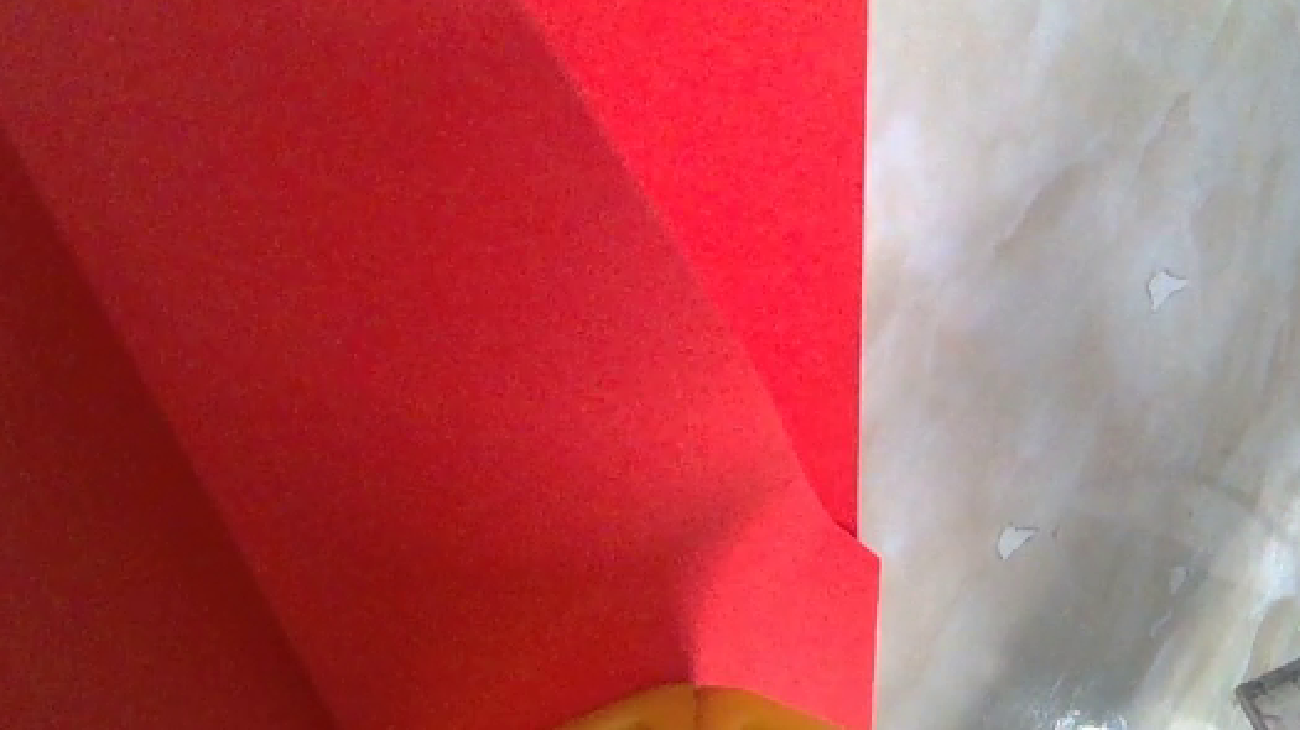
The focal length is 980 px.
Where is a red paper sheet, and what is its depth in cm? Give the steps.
Location: (481, 434)
Edges: (192, 458), (635, 186)
Apparent size = sqrt((635 - 192)**2 + (458 - 186)**2) = 520 px
Physical size ~ 3.5 cm
Depth = focal length * physical size / apparent size = 980 * 3.5 / 520 = 6.6 cm
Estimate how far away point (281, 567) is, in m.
0.062
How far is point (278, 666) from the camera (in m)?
0.064
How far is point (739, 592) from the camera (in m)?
0.090
